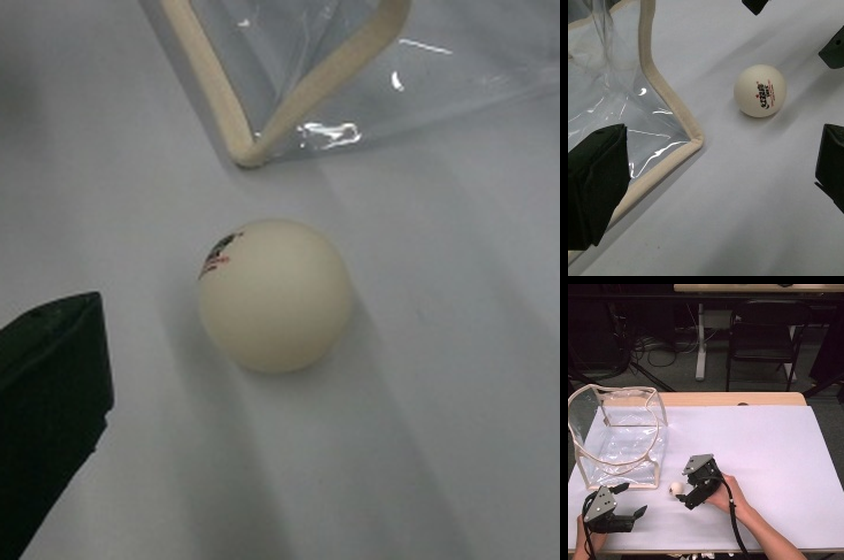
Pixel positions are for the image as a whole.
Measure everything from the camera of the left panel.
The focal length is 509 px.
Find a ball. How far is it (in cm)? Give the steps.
Position in the image: (274, 295)
Edge pixels: (199, 296), (351, 296)
Span in the image = 351 - 199 = 152 px
Real span ≈ 3.7 cm
Distance from the camera = focal length × real span / span in the image = 509 × 3.7 / 152 = 12.4 cm
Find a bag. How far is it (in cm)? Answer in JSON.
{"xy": [472, 59], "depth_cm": 21.4}
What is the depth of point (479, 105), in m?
0.200
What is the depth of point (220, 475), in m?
0.129
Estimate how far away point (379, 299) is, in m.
0.156
